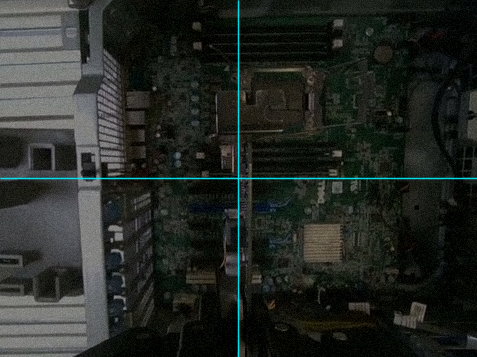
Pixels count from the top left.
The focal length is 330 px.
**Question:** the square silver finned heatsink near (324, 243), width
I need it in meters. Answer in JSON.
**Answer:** {"estimate_m": 0.046}

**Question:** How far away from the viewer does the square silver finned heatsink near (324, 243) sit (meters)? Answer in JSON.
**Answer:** {"estimate_m": 0.374}

